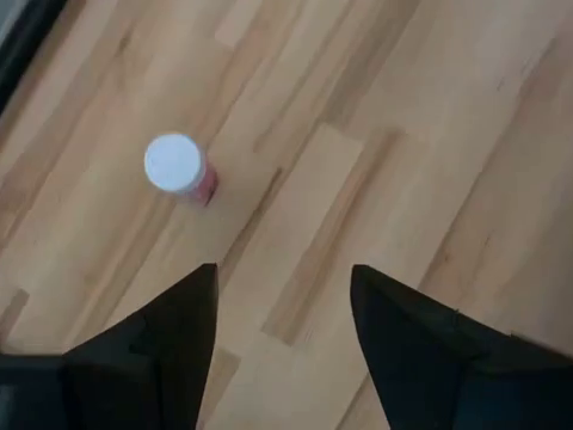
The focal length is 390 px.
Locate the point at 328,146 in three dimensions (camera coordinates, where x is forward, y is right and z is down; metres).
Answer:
(0.331, 0.035, -0.058)

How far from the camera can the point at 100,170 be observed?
0.326 m

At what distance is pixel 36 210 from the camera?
0.322 metres

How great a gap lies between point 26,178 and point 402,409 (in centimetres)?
35.9

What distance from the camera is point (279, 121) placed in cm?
33.2

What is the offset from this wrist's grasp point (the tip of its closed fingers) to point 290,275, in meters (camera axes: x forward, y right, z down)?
(0.214, 0.002, 0.030)

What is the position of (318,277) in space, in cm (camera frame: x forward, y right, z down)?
(32.4, 2.6, 5.2)

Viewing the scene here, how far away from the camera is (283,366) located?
31.8 centimetres

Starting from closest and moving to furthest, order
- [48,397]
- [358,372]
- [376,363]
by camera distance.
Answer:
[48,397] < [376,363] < [358,372]

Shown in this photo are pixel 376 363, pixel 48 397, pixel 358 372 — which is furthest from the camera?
pixel 358 372

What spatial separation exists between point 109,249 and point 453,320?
308 millimetres

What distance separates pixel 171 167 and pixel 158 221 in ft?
0.298

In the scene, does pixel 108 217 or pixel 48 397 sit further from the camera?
pixel 108 217

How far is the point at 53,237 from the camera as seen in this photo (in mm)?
321

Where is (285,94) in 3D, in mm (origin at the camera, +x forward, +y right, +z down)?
(333, -1, -103)

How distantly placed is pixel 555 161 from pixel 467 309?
0.466 feet

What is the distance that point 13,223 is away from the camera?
32.1 centimetres

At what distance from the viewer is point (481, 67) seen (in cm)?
33.8

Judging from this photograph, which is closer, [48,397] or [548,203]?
[48,397]

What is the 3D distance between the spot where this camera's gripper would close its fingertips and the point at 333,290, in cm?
22.1

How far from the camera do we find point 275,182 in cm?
32.8

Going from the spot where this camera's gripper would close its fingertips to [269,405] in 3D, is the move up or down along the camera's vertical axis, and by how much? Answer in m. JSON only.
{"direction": "down", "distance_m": 0.137}

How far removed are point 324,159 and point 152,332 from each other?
279 millimetres

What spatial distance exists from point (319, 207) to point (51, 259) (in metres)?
0.236

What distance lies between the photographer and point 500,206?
1.085 feet

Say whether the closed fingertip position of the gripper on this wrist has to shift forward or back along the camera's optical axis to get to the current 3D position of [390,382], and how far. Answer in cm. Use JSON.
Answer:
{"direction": "back", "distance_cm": 2.4}
